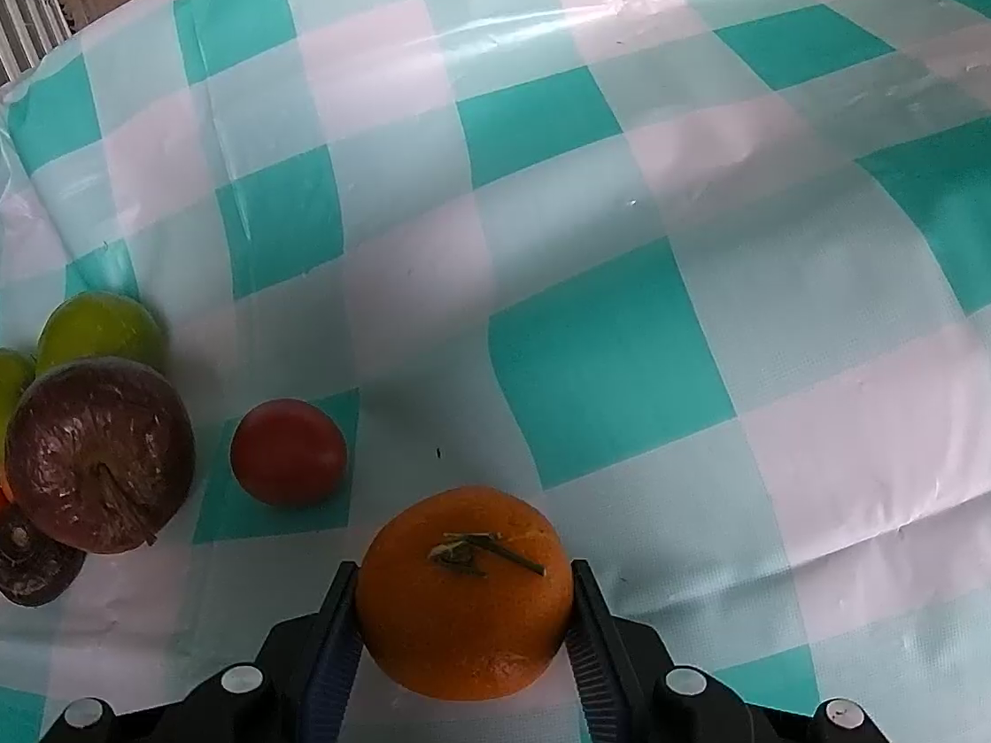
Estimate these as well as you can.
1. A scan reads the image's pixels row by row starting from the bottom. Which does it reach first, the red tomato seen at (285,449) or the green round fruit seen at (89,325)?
the red tomato
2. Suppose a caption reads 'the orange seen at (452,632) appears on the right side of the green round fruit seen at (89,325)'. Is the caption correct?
yes
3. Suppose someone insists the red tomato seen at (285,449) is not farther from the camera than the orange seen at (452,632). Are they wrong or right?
wrong
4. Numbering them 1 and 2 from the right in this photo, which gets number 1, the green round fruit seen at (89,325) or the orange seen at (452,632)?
the orange
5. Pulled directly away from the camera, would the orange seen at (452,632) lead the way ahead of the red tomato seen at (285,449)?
no
